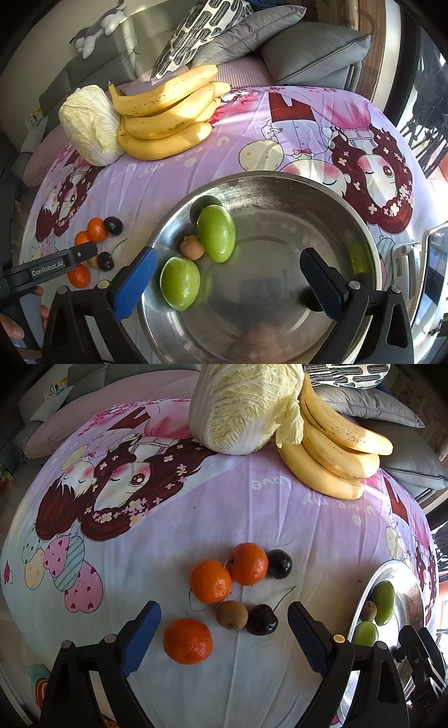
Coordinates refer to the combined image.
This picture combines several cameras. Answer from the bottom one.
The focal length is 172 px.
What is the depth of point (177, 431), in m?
0.221
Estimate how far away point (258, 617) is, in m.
0.134
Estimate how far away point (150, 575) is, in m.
0.154
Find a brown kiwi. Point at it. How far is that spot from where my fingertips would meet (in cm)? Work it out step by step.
Where the fingertips would meet: pixel (223, 601), depth ~ 13.1 cm
Brown kiwi: pixel (232, 614), depth ~ 13.1 cm
Forward = object depth - fingertip depth = 13.1 - 13.1 = 0.0 cm
Right of the fingertips ~ 0.7 cm
Down from the fingertips ~ 1.2 cm
Straight-line distance = sqrt(forward**2 + right**2 + down**2) = sqrt(0.0**2 + 0.7**2 + 1.2**2) = 1.4 cm
